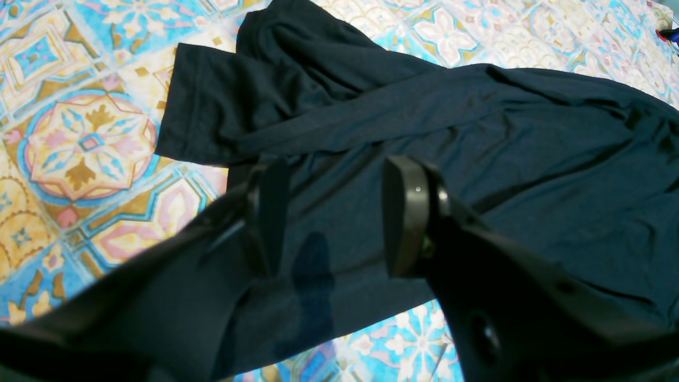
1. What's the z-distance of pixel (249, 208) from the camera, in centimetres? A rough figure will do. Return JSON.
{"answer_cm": 9}
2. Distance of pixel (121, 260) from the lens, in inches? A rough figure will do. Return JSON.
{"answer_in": 7}
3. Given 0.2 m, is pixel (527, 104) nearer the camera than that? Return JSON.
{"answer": false}
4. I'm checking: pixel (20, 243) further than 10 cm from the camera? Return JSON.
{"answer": true}
